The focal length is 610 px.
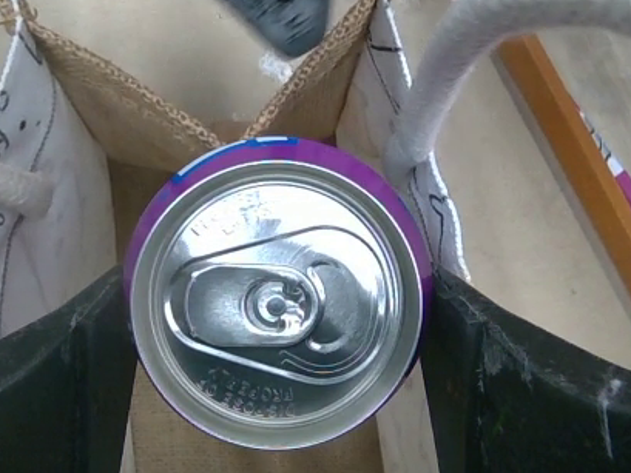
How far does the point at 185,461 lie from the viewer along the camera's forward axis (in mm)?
285

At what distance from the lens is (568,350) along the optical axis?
0.094 meters

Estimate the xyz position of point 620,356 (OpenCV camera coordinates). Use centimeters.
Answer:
(15.7, 6.2, 32.0)

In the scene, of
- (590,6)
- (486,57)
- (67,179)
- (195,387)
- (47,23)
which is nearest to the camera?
(590,6)

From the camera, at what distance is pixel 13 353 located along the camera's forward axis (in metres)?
0.088

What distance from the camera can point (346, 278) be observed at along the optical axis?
11.3 cm

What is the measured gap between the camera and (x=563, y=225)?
0.323 m

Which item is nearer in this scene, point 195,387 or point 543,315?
point 195,387

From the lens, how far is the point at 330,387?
0.373 ft

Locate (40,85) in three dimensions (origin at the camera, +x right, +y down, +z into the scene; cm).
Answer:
(-7.3, -4.0, 15.5)

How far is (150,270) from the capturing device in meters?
0.112

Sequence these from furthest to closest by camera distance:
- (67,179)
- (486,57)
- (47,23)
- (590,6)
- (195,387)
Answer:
(486,57) > (47,23) > (67,179) > (195,387) > (590,6)

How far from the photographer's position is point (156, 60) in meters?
0.304

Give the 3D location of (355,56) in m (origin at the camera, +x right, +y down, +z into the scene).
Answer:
(0.013, -0.059, 0.198)

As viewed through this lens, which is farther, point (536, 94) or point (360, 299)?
point (536, 94)

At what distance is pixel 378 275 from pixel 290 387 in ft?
0.087

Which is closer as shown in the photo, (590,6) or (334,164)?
(590,6)

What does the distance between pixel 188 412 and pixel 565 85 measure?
0.851ft

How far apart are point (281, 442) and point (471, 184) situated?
23.3cm

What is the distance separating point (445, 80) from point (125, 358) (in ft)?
0.274

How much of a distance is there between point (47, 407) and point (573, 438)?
0.223 feet

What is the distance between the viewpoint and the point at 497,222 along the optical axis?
0.319 m

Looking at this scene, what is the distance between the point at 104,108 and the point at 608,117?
26.8 cm
